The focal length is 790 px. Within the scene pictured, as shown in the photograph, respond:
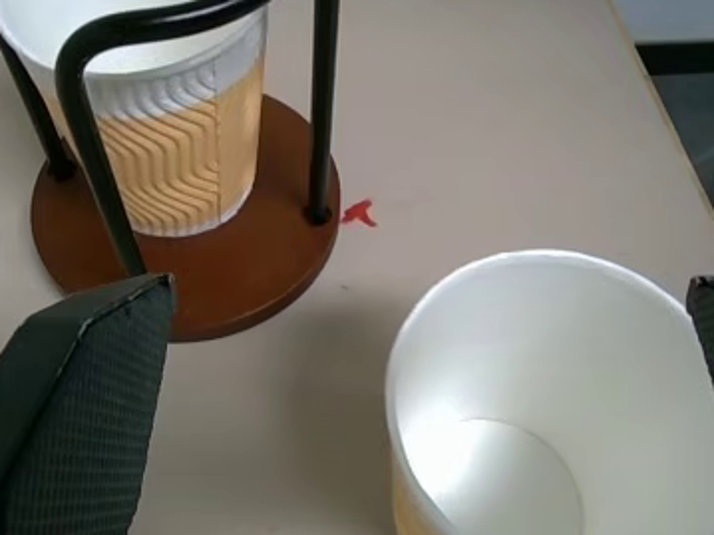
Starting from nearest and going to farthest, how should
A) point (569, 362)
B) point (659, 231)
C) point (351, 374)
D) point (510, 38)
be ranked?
1. point (569, 362)
2. point (351, 374)
3. point (659, 231)
4. point (510, 38)

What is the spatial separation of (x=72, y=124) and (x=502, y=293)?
0.339 feet

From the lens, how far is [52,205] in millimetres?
259

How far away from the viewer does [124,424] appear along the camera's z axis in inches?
3.38

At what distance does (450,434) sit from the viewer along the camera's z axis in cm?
23.5

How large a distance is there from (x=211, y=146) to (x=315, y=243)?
0.06m

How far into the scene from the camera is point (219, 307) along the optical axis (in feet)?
0.80

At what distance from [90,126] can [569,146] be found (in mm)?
193

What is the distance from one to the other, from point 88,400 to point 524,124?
25.6cm

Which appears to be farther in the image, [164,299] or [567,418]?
[567,418]

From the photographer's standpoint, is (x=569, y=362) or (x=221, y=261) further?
(x=221, y=261)

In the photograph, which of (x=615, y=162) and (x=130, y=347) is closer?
(x=130, y=347)

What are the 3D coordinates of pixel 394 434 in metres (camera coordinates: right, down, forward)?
(0.008, 0.034, 0.159)

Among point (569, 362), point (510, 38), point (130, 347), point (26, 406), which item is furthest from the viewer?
point (510, 38)

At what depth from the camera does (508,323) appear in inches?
7.57

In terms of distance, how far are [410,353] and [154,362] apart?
8.3 centimetres

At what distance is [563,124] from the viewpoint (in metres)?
0.31

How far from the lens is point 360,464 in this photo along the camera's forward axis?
0.23 meters

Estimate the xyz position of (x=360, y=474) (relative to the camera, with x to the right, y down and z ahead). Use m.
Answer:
(0.001, 0.061, 0.231)

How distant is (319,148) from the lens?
229 mm

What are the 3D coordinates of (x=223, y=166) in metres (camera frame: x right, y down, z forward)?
(-0.040, -0.030, 0.232)

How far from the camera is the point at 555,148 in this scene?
30.0cm

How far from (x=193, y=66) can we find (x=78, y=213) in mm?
94
